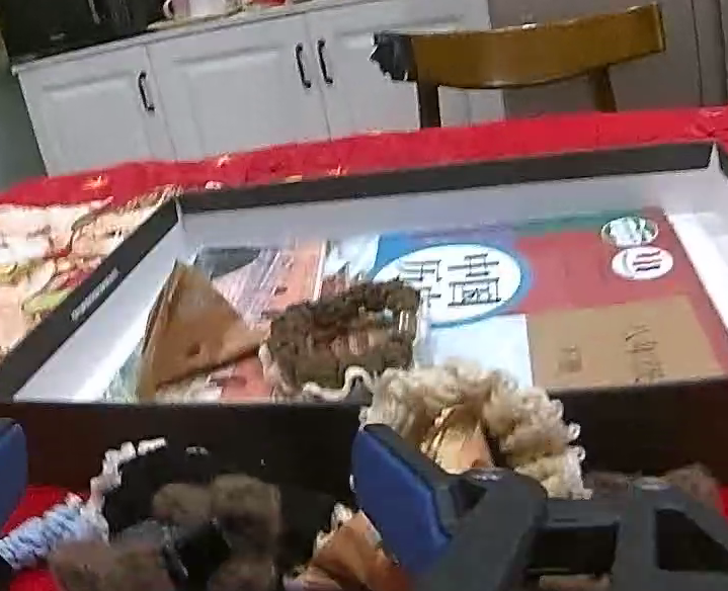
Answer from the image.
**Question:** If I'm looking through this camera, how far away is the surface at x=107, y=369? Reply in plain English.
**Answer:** Seen from the camera, the surface at x=107, y=369 lies at a depth of 33.4 cm.

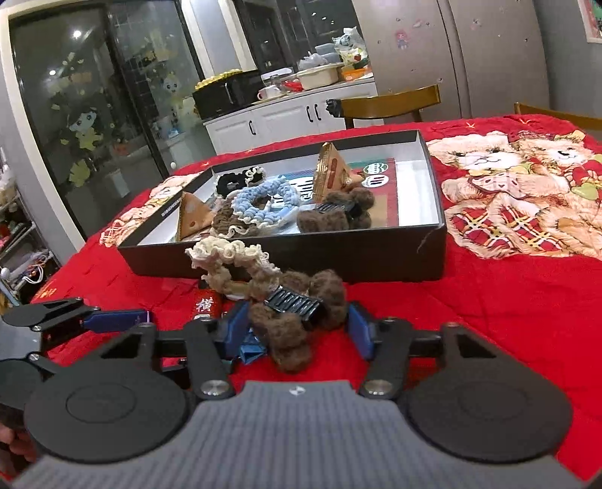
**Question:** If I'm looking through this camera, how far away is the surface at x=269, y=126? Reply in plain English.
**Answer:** Seen from the camera, the surface at x=269, y=126 lies at a depth of 184.3 cm.

